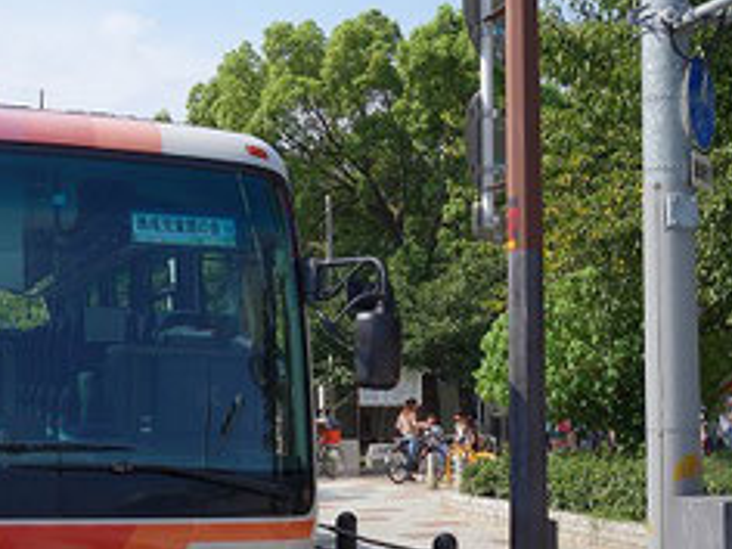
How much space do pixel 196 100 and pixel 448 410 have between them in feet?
45.9

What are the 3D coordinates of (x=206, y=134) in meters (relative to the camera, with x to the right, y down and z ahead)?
(-0.78, -0.68, 6.73)

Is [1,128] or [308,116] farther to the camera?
[308,116]

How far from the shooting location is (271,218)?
260 inches

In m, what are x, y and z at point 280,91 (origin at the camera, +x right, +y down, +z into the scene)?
(-2.60, -5.58, 41.85)

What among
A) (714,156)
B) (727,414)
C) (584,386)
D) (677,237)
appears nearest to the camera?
(677,237)

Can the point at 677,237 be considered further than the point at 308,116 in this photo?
No

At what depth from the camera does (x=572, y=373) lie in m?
21.9

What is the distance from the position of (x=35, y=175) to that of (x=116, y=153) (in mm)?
385

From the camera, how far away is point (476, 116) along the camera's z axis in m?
8.22

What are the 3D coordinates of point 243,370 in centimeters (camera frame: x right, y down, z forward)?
(-57, 45, 625)

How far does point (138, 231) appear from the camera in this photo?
6.35 m

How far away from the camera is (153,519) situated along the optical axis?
584cm

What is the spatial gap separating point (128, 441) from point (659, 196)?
2549mm

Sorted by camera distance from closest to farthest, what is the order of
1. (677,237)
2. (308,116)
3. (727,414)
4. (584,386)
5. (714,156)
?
(677,237) < (714,156) < (584,386) < (727,414) < (308,116)

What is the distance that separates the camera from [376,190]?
141 ft

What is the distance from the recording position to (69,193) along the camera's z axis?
6315mm

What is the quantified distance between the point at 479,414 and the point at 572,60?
1176 inches

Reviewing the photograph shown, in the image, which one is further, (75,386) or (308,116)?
(308,116)

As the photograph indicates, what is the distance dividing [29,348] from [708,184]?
3072mm

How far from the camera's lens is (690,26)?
577 cm

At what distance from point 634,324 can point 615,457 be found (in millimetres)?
2076

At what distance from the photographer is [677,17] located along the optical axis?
5.80m
